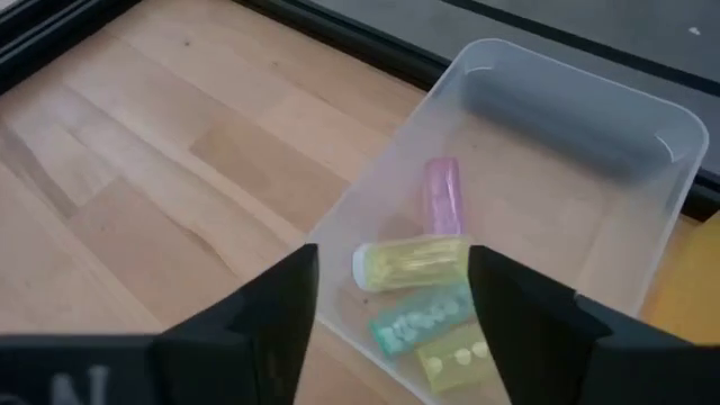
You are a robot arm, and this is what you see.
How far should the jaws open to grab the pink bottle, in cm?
2.4 cm
